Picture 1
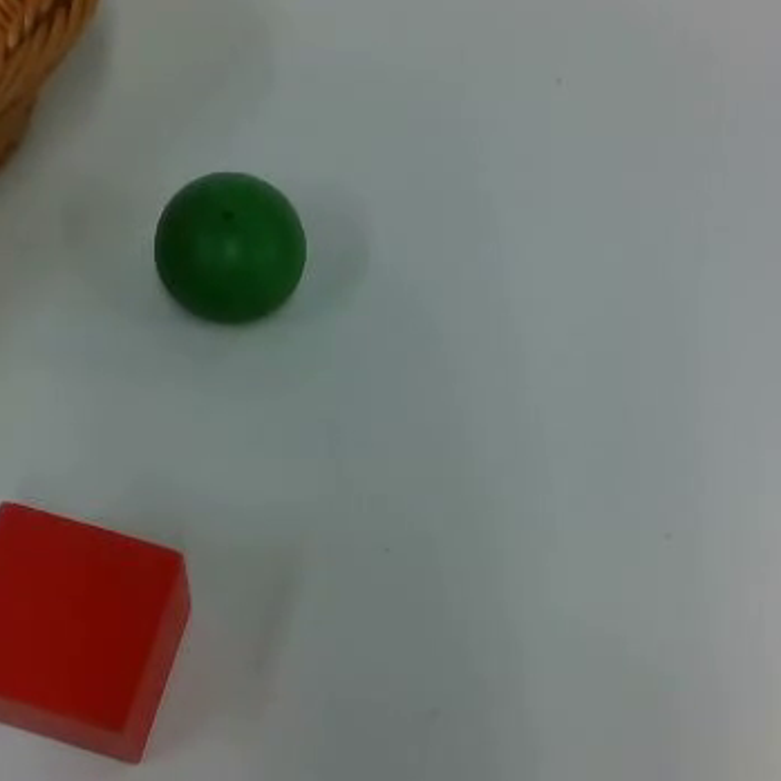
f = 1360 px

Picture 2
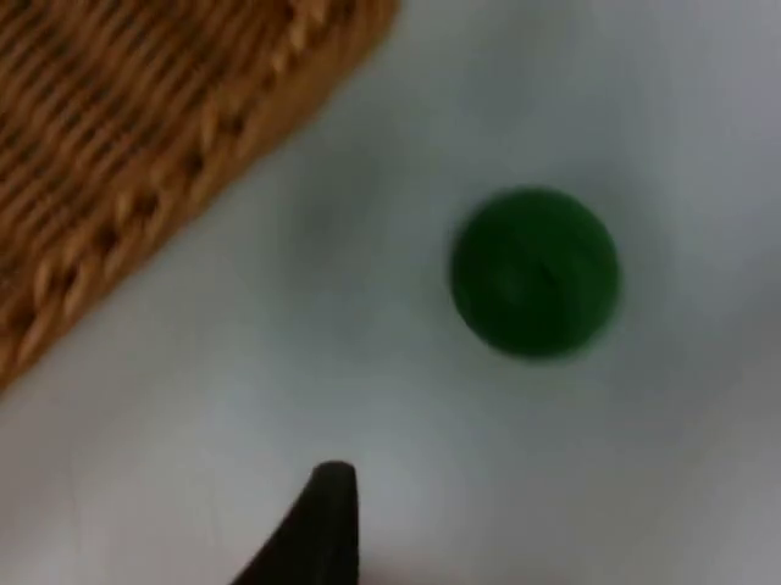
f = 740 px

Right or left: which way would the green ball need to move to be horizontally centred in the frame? left
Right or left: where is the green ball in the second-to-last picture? left
